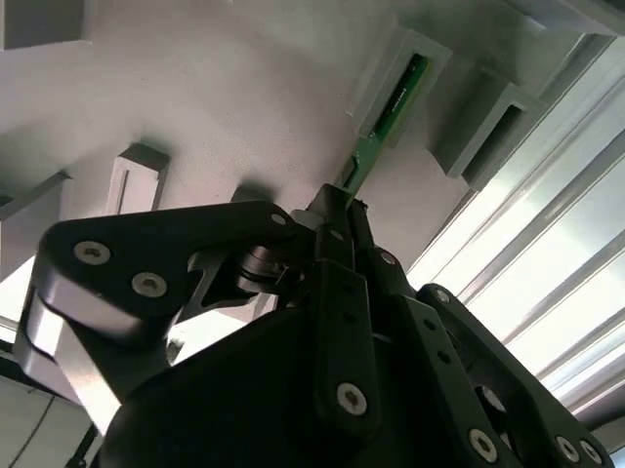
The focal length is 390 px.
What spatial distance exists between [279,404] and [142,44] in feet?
0.438

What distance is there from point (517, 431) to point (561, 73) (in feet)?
0.412

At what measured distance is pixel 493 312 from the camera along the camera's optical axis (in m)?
0.206

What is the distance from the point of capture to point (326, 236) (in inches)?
4.67

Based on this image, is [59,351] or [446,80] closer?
[59,351]

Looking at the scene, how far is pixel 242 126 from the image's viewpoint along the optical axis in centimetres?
15.2

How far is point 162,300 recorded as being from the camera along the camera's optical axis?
0.072 m

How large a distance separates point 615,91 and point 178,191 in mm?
178

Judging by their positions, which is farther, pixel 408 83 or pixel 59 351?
pixel 408 83

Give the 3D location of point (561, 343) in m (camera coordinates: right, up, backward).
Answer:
(0.141, -0.063, -0.215)

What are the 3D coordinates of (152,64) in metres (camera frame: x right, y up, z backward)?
(-0.058, 0.062, -0.142)

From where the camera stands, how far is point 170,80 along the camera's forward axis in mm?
144

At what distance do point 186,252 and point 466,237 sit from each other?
13.9 cm

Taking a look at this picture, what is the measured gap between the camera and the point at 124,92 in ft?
0.485

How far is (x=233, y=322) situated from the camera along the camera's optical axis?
219 millimetres

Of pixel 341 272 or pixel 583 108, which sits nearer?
pixel 341 272

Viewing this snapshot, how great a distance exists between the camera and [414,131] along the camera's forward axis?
0.151 meters
